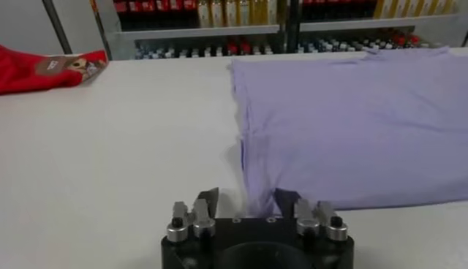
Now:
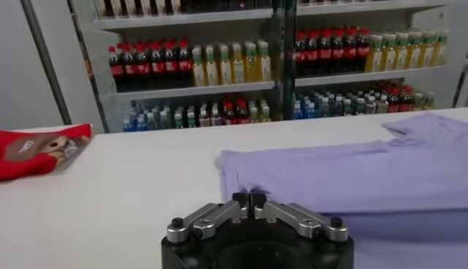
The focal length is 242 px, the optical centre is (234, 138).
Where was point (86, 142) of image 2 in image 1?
[103, 66]
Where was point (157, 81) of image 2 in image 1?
[162, 20]
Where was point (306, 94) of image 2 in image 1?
[311, 41]
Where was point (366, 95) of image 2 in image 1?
[371, 44]
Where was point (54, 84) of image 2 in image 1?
[56, 22]
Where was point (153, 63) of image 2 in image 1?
[158, 1]
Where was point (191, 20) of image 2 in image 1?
out of view
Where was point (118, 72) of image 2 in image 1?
[122, 8]
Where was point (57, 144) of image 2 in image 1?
[79, 64]
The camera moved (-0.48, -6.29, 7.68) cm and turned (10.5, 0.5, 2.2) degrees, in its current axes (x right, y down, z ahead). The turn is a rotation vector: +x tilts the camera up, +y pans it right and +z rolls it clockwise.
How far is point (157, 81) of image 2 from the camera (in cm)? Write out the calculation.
Match in image 1: (162, 20)
Lens distortion: small
Without the rotation = (162, 20) rotated by (-10.5, -0.5, -2.2) degrees = (161, 73)
Parallax in y = 73 - 81 = -8 px, too small to triangulate
Estimated depth ≈ 129.4 cm
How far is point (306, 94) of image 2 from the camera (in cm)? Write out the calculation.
Match in image 1: (311, 41)
Lens distortion: small
Without the rotation = (311, 41) rotated by (-10.5, -0.5, -2.2) degrees = (302, 87)
Parallax in y = 87 - 94 = -7 px, too small to triangulate
Estimated depth ≈ 154.5 cm
